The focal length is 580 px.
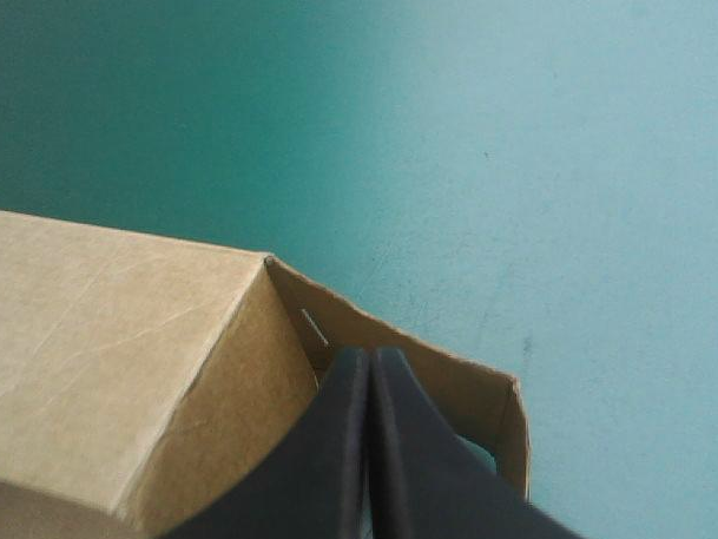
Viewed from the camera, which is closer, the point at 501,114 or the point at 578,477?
the point at 578,477

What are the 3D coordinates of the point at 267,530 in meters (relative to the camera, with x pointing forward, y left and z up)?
(0.063, 0.010, -0.027)

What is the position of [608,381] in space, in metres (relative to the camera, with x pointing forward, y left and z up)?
(0.366, -0.154, -0.069)

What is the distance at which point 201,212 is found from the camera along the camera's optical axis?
0.453 metres

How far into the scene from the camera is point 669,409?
0.355 meters

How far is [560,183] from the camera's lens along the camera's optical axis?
0.414 metres

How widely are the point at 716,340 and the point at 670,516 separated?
0.356 ft

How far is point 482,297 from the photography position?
1.300ft

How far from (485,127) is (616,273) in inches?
5.59

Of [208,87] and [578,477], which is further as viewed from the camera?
[208,87]

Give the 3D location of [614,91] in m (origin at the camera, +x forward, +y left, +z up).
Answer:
(0.431, -0.191, 0.133)

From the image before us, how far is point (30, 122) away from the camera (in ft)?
1.682

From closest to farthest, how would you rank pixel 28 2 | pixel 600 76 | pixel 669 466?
pixel 669 466, pixel 600 76, pixel 28 2

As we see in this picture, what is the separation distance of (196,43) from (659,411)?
460mm

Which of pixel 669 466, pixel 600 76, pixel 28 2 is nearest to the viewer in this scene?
pixel 669 466

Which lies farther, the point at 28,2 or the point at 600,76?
the point at 28,2

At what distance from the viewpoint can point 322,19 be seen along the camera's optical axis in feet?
1.639

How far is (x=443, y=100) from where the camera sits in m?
0.452

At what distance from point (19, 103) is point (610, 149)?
50.1 cm

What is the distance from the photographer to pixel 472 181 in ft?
1.397

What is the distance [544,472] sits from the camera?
35.4 cm

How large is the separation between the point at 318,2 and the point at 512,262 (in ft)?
0.953

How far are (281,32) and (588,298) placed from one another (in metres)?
0.336
